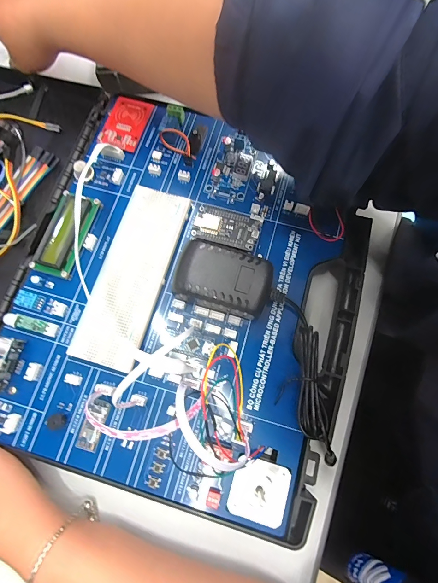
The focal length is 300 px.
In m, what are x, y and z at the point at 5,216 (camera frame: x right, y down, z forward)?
(-0.224, -0.078, 0.317)

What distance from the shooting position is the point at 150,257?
0.27 m

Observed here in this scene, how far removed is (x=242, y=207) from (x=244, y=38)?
0.444ft

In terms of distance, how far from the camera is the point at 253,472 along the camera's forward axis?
23.6 centimetres

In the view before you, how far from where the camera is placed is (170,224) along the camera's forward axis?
27.8 centimetres

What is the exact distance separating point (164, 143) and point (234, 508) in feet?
1.08

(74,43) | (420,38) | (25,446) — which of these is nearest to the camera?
(420,38)

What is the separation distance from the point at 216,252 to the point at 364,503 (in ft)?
0.98

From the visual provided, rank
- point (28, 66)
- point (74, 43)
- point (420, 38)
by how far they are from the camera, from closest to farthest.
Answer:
1. point (420, 38)
2. point (74, 43)
3. point (28, 66)

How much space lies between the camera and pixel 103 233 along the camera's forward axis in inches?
11.26

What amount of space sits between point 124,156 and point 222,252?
0.514ft

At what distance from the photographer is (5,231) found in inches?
12.20

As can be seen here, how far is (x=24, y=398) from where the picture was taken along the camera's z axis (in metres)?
0.25

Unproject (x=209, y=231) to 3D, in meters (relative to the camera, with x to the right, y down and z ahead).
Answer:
(-0.009, -0.054, 0.272)

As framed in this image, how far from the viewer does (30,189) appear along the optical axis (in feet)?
1.06

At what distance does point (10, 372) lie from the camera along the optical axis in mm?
251

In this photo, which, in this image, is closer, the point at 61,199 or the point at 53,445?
the point at 53,445

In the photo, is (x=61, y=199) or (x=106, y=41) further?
(x=61, y=199)

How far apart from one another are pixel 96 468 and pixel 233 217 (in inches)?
9.37

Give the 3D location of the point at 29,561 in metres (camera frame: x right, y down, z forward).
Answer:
(-0.131, 0.187, 0.210)

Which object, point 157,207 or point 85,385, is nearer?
point 85,385

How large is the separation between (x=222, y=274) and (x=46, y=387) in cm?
17.5

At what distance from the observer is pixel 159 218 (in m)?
0.28
